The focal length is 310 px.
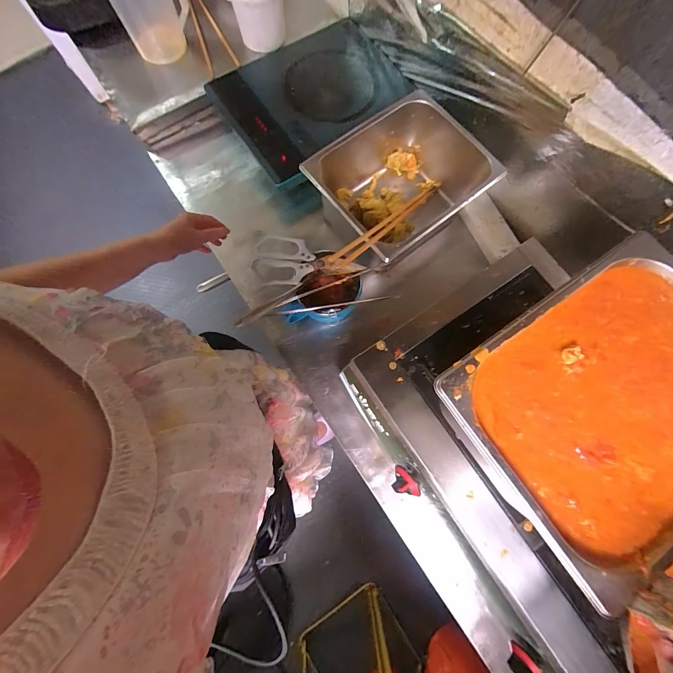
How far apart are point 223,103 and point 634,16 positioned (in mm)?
741

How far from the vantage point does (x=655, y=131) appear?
42.8cm

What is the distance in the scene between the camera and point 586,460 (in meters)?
0.32

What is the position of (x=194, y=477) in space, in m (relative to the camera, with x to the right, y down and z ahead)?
(-0.093, 0.092, 0.200)

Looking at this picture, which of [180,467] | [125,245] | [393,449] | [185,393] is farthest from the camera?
[393,449]

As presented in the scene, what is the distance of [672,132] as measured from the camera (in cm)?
41.4

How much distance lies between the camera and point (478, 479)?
0.46m

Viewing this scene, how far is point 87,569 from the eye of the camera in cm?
14.3

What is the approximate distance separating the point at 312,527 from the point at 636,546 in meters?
1.14

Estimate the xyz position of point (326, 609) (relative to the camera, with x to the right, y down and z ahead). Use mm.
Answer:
(-36, 1006, 1134)

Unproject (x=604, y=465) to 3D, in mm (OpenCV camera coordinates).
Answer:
(276, 133, 317)

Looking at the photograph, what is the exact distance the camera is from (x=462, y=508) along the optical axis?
45.9cm

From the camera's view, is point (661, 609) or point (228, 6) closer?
point (661, 609)

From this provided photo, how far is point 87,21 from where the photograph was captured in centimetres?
70.7

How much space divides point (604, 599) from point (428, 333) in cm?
35.2

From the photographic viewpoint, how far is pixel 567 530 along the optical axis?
303mm

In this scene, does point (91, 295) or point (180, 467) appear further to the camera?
point (91, 295)

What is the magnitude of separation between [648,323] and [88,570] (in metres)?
0.53

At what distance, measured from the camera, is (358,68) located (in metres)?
0.75

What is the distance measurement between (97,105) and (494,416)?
2205 millimetres

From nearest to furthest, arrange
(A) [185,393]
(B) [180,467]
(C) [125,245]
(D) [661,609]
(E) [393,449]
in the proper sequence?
(B) [180,467] < (A) [185,393] < (D) [661,609] < (C) [125,245] < (E) [393,449]

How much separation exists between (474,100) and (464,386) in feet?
2.08

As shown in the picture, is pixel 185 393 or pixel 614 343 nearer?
pixel 185 393
